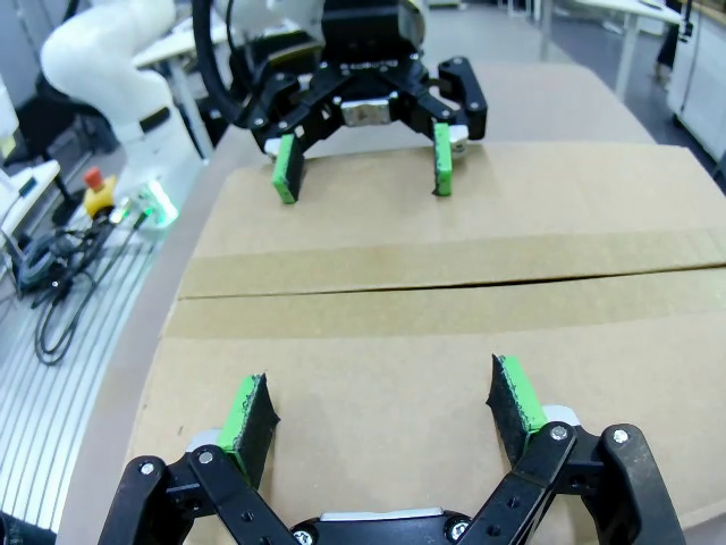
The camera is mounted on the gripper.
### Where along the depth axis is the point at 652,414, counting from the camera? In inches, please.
5.0in

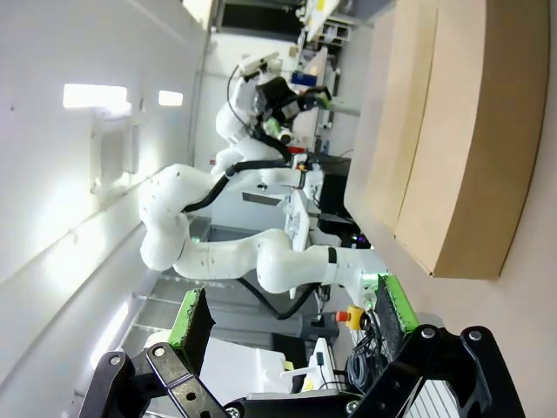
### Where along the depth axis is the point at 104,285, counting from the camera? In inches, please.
106.0in

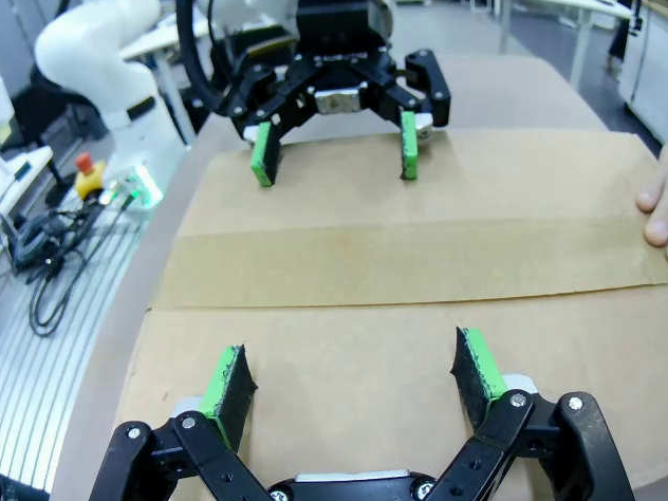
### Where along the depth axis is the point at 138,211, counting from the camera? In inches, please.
24.9in

